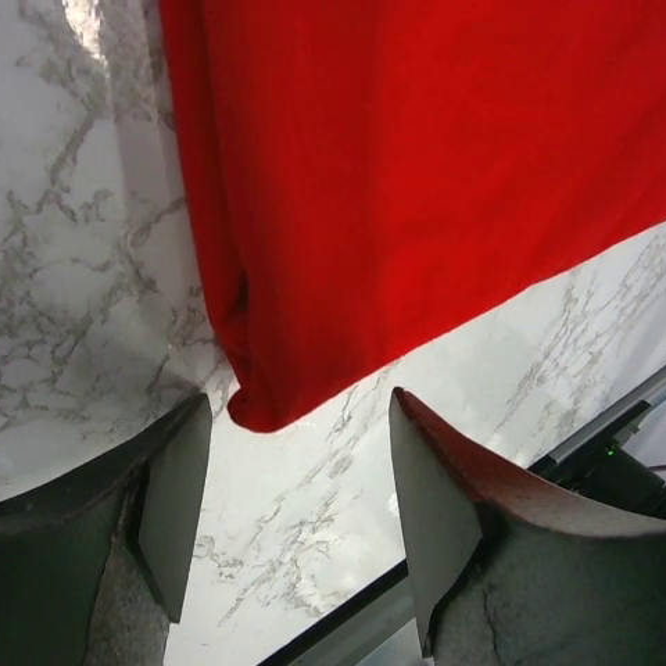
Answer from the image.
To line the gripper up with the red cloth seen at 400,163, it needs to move 1.0 in right.
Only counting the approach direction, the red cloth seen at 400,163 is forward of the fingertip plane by 1.2 in.
